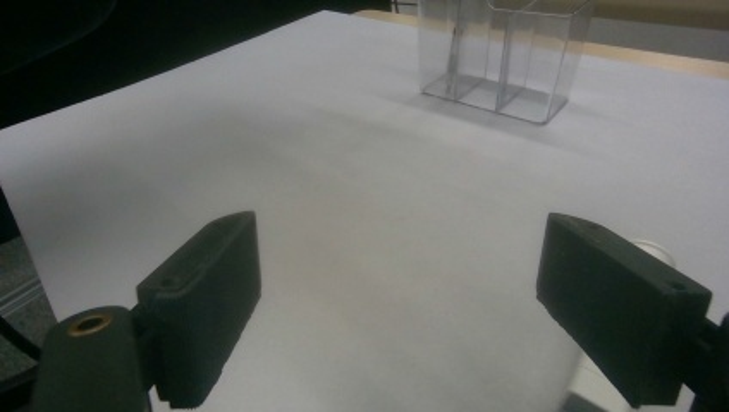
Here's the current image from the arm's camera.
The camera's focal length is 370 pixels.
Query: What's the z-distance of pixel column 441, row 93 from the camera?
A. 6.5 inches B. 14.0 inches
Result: B
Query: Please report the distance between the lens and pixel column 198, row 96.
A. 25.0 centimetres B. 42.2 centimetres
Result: B
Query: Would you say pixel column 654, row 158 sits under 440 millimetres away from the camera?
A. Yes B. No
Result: A
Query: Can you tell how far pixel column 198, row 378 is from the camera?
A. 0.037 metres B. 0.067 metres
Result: B
